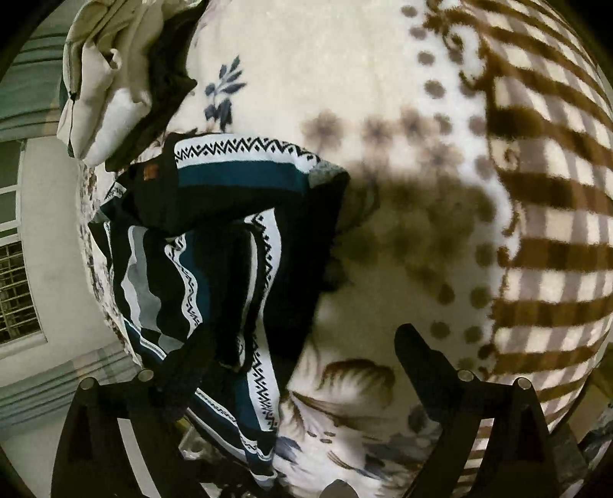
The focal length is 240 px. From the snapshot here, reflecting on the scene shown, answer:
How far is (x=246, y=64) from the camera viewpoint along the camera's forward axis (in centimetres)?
14.9

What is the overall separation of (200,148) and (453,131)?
0.609 feet

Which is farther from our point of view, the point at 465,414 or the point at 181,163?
the point at 181,163

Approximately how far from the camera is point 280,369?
0.176m

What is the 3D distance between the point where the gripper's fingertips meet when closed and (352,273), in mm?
41

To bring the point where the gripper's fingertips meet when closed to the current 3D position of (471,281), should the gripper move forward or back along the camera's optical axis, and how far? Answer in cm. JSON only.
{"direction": "back", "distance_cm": 2.6}

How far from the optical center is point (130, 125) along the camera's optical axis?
0.205 m

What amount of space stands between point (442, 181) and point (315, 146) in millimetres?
79

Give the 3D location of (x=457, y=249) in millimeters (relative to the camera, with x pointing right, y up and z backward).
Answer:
(79, 5, -106)

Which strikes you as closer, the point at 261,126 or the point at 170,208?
the point at 261,126

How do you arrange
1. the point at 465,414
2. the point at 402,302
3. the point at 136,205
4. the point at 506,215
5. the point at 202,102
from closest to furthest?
the point at 465,414 < the point at 506,215 < the point at 402,302 < the point at 202,102 < the point at 136,205

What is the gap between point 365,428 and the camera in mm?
154

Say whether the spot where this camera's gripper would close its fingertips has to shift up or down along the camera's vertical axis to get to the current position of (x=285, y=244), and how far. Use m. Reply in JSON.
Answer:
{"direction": "up", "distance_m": 0.047}

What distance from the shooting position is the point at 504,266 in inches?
3.60

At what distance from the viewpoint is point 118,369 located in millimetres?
1248

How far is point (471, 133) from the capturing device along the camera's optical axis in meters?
0.087

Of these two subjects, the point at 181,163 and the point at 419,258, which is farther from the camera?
the point at 181,163

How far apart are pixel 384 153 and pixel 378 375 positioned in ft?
0.461

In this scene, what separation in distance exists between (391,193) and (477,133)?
0.062m

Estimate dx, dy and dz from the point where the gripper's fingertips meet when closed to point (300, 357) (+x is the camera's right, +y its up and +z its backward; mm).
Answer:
(-5, -40, -45)

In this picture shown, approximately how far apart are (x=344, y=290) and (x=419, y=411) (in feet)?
0.351

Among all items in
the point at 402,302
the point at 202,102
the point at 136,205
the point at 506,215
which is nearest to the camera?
the point at 506,215

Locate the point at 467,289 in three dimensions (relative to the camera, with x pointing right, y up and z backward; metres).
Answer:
(0.087, -0.016, -0.105)

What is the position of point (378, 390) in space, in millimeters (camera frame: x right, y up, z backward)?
(52, -92, -144)

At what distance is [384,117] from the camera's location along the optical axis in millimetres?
110

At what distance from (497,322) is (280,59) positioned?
23.1 cm

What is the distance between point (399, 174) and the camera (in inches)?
4.53
